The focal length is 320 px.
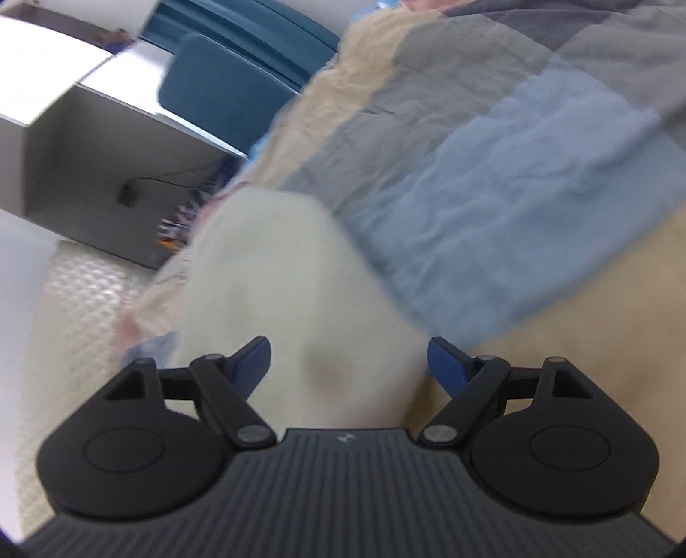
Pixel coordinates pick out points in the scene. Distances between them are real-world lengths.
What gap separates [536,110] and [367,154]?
0.569ft

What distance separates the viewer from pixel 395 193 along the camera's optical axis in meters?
0.255

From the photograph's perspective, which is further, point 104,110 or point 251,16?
point 251,16

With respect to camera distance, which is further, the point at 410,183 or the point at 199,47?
the point at 199,47

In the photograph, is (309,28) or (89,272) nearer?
(89,272)

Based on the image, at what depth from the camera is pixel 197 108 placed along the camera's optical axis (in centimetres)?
105.4

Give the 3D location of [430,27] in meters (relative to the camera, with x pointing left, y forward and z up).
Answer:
(-0.084, 0.248, 0.242)

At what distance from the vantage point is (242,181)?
0.578m

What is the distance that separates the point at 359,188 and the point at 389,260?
0.305 feet

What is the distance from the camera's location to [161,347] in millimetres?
663

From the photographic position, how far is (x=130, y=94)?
95.2cm

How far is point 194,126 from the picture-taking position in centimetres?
112.2

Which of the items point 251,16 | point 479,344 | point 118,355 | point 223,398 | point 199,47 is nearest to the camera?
point 223,398

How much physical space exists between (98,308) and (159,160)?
0.675 m

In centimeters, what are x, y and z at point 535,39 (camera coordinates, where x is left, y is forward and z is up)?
(-14.3, 16.4, 17.4)

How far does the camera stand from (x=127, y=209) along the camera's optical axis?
1187 millimetres

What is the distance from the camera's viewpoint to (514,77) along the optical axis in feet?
0.598

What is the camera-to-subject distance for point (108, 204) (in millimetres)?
1114

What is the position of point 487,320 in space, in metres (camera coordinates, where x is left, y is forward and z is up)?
(-0.075, 0.159, -0.029)

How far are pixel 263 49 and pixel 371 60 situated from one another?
61.81 inches

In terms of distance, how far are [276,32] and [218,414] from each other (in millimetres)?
1940

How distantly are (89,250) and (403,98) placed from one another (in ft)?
4.149

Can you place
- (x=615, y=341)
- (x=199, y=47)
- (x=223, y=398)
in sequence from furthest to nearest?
(x=199, y=47) > (x=615, y=341) > (x=223, y=398)
